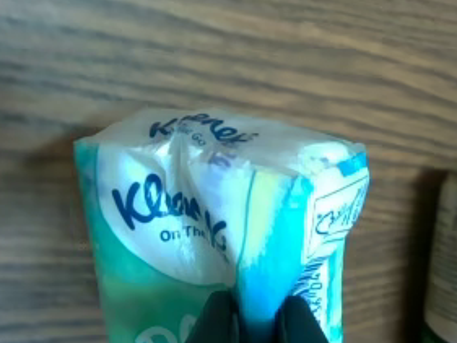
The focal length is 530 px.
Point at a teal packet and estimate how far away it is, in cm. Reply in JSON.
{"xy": [225, 191], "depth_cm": 8.9}
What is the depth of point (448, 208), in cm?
19.3
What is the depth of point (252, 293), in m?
0.085
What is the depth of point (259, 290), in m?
0.085
